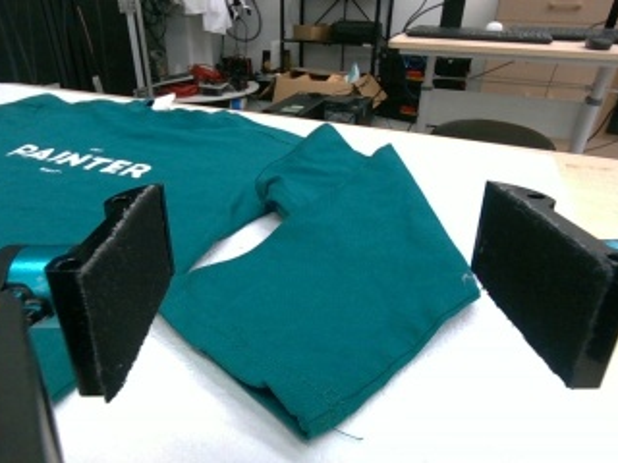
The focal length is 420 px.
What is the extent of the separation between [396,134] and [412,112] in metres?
1.98

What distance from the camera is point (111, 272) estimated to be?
7.6cm

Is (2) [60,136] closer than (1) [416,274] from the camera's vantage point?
No

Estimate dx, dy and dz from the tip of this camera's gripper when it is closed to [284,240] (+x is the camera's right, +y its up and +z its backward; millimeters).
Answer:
(-18, 1, -131)

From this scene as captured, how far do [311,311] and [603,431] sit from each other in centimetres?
11.6

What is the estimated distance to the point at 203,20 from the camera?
228.0 cm

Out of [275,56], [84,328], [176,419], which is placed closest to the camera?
[84,328]

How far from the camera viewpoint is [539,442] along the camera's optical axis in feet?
0.47

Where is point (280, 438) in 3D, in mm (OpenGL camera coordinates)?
(-10, -70, -142)

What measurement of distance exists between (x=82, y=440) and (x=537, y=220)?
0.15 meters

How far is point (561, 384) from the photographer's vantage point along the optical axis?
16.6 centimetres

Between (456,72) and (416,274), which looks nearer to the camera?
(416,274)

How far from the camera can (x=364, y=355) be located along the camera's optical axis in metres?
0.17

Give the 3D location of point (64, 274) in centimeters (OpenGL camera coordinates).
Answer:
(-4.0, -0.7, -6.6)

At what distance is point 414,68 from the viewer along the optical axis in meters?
2.24

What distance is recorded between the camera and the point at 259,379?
0.523ft

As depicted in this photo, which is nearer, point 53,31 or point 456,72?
point 53,31

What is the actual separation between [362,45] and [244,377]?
2.58 m

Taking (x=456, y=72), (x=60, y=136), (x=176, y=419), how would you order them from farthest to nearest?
(x=456, y=72), (x=60, y=136), (x=176, y=419)

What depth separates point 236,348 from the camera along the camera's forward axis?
0.573ft

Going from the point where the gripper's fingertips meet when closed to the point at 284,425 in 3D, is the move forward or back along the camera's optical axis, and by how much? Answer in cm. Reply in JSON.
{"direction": "forward", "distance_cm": 3.4}

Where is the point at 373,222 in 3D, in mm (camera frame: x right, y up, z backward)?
(39, 5, -258)

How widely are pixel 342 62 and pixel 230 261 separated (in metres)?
2.61

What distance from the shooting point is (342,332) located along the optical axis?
7.26 inches

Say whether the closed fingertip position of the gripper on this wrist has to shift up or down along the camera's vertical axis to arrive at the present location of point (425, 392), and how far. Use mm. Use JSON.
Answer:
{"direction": "down", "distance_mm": 55}

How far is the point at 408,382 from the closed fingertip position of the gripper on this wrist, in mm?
82

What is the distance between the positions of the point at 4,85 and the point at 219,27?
6.223 feet
